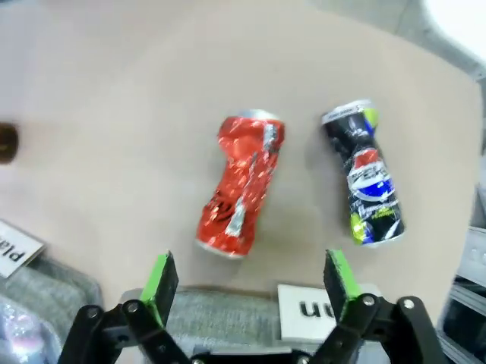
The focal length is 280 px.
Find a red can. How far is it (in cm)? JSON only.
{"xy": [241, 194], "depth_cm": 23.2}
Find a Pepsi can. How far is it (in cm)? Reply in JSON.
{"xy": [364, 182], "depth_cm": 23.1}
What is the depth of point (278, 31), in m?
0.265
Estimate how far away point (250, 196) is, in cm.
23.1
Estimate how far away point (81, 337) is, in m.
0.073
